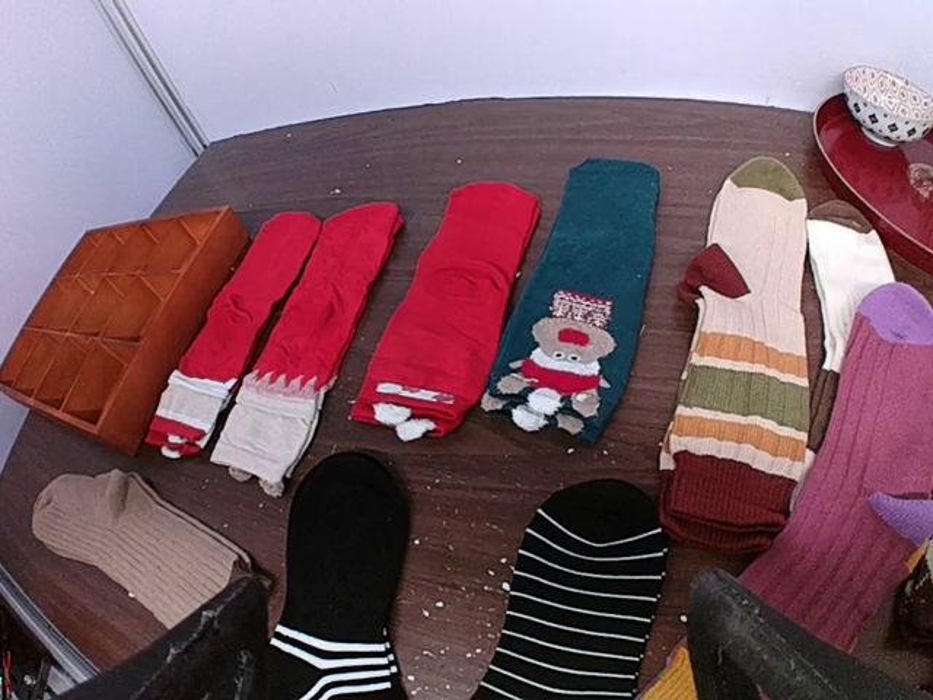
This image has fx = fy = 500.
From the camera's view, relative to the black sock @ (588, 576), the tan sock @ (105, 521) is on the left.
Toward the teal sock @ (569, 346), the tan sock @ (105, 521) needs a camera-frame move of 14.9 in right, 5.9 in up and 0.2 in forward.
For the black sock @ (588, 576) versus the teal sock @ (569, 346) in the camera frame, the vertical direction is down.
